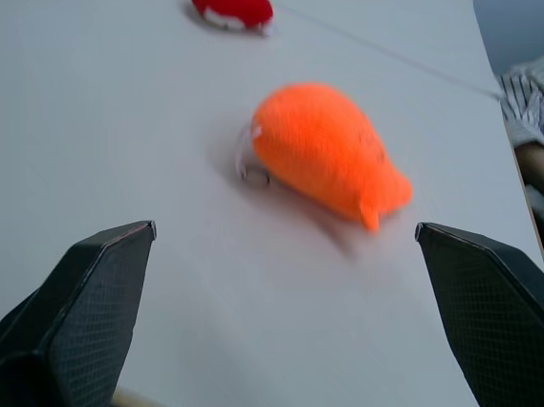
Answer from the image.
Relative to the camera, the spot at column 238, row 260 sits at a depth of 193 mm.
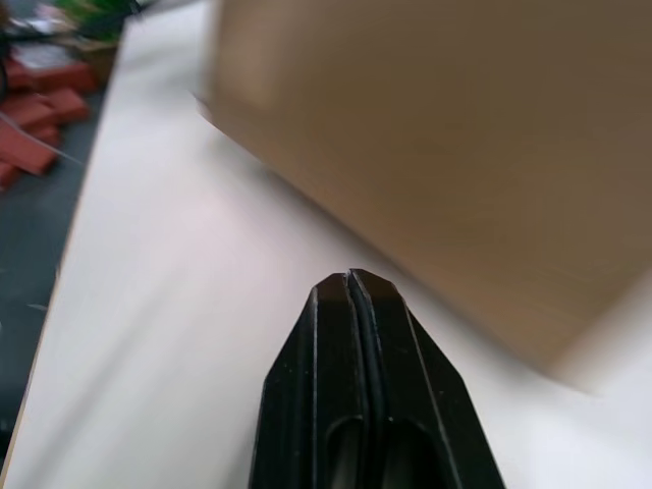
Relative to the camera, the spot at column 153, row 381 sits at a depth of 139 mm.
